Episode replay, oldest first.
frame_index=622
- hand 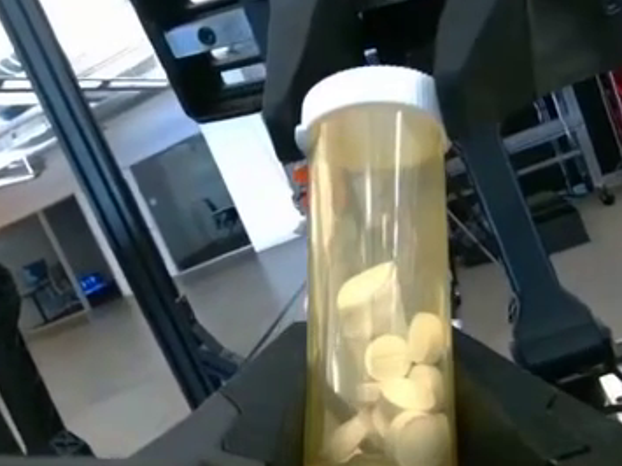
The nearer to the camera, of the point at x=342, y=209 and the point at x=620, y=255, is the point at x=342, y=209.
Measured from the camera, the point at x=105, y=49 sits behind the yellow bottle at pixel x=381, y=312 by 4.27m.
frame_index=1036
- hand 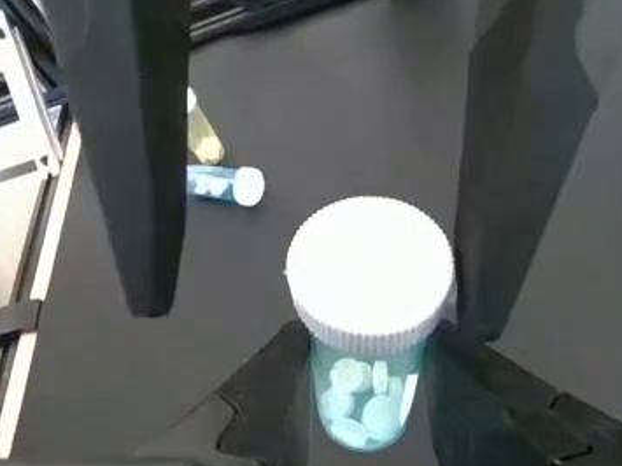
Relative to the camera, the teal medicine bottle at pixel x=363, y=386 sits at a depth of 0.10m.
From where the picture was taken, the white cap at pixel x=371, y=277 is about 0.09m away.
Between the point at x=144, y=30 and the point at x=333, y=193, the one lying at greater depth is the point at x=333, y=193.
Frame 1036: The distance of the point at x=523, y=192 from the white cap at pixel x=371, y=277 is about 0.03m.
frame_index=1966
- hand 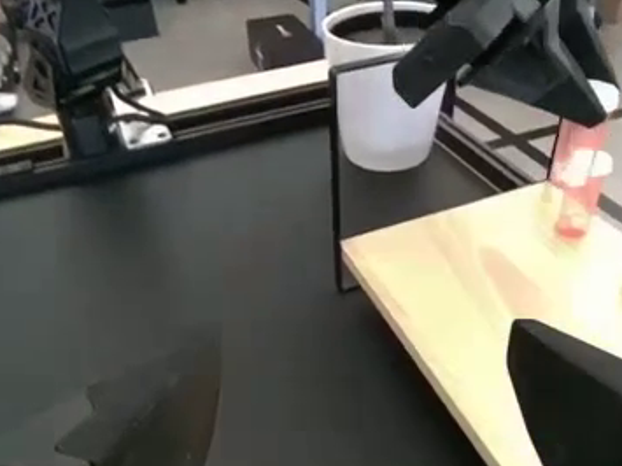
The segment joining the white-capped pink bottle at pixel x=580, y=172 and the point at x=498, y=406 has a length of 0.18m.
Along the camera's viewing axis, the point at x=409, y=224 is 0.44m out.
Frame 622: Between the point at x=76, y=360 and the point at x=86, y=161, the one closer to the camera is the point at x=86, y=161.
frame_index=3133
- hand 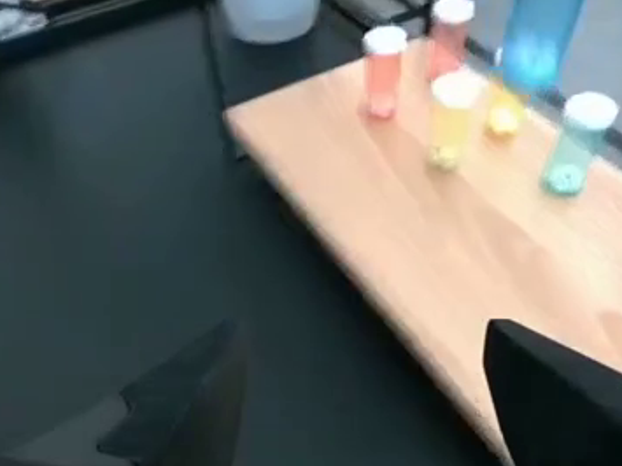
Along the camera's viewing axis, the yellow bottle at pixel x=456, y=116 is 0.36m out.
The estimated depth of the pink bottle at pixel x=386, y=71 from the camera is 0.40m.
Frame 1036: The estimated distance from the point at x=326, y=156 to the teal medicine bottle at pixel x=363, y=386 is 0.33m.
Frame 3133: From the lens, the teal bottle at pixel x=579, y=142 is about 0.34m away.
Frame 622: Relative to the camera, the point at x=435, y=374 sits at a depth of 0.09m.
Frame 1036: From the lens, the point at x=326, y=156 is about 0.42m away.
